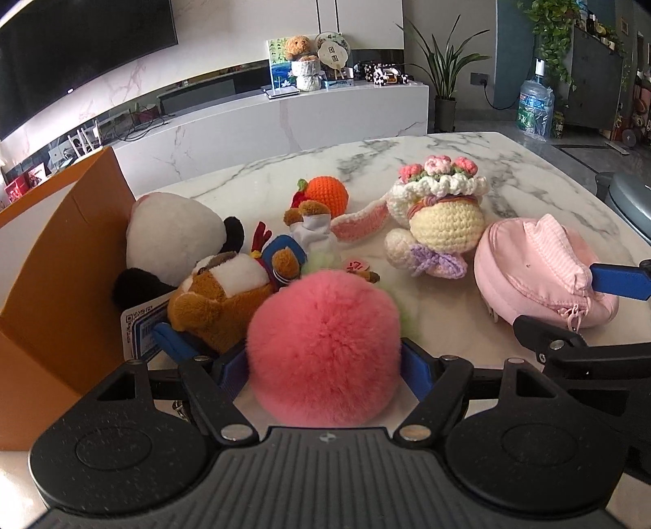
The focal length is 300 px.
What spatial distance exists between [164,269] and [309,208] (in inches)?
4.04

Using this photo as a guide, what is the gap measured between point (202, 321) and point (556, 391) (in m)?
0.146

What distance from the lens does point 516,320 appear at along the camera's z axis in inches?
5.55

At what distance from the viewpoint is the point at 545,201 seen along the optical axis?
0.285m

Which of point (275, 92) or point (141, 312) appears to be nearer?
point (141, 312)

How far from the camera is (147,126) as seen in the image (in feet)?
4.036

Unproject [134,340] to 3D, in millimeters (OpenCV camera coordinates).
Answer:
(-107, 37, 141)

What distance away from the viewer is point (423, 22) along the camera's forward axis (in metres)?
1.253

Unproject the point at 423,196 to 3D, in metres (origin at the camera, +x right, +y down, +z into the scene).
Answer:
(0.058, -0.046, 0.173)

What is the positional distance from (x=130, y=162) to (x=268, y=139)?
670mm

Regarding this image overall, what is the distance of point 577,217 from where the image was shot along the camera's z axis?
0.260 metres

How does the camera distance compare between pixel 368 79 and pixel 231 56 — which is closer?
pixel 231 56

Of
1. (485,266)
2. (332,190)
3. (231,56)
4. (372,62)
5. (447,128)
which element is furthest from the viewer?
(447,128)

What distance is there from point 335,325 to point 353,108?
1.431 meters

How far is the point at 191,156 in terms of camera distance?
1.229m

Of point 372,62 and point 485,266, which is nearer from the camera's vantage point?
point 485,266

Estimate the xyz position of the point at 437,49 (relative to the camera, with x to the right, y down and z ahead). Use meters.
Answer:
(0.604, -1.227, 1.252)

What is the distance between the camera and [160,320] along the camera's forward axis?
0.501 ft

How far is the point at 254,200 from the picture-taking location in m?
0.321

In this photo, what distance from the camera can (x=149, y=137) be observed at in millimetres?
1095

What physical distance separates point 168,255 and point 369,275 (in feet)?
0.444

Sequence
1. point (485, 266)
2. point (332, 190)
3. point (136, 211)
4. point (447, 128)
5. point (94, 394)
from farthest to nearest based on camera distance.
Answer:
1. point (447, 128)
2. point (332, 190)
3. point (136, 211)
4. point (485, 266)
5. point (94, 394)

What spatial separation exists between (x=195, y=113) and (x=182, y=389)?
1523 mm
